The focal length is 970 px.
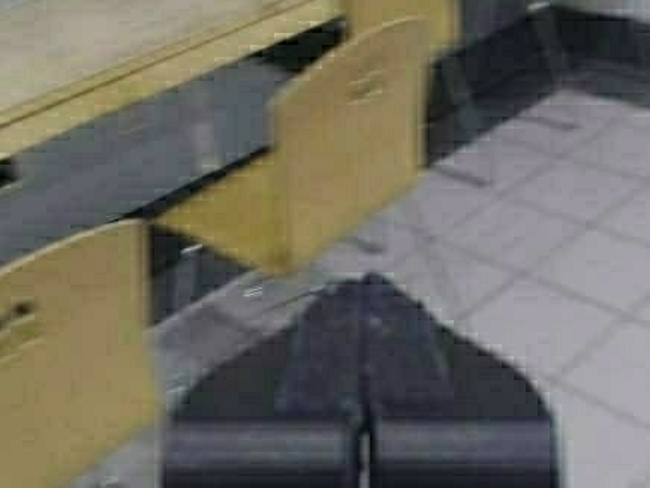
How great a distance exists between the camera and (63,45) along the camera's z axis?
1851 millimetres

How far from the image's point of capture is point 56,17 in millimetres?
1992

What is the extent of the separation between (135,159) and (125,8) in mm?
347

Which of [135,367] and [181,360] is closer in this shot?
[135,367]

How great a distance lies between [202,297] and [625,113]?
51.92 inches

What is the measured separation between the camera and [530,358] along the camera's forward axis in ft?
6.197

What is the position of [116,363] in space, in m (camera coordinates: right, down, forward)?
(-0.258, 0.148, 1.227)

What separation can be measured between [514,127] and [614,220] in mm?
576

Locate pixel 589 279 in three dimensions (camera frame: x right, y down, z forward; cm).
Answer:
(57.4, 7.7, 208.1)

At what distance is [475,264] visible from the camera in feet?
7.235

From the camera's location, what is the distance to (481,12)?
9.590 feet

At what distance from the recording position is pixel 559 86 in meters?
2.934

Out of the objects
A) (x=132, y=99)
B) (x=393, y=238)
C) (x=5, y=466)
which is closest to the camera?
(x=5, y=466)

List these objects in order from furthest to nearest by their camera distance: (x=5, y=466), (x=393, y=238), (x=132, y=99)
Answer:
(x=393, y=238)
(x=132, y=99)
(x=5, y=466)

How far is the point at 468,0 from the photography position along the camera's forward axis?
2866 millimetres

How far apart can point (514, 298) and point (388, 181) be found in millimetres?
577

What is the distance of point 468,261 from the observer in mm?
2224

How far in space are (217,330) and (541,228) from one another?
2.595 feet

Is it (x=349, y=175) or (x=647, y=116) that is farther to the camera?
(x=647, y=116)

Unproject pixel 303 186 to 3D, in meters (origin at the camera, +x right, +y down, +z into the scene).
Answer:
(-0.032, -0.087, 1.466)

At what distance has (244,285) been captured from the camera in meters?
2.296

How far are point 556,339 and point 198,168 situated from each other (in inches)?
36.07
